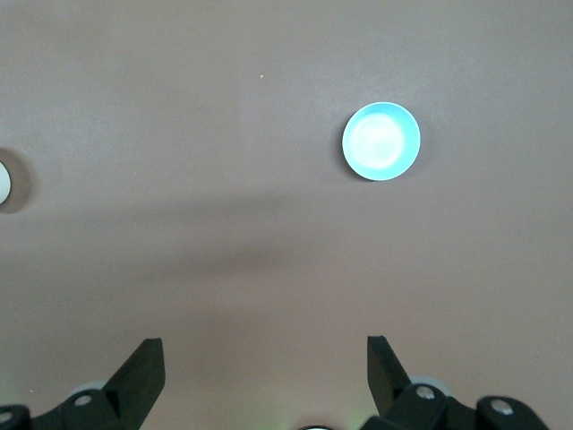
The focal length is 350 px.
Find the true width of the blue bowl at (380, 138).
My estimate is 12.1 centimeters.

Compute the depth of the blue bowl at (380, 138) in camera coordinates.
The camera is 56.9 centimeters from the blue bowl at (380, 138).

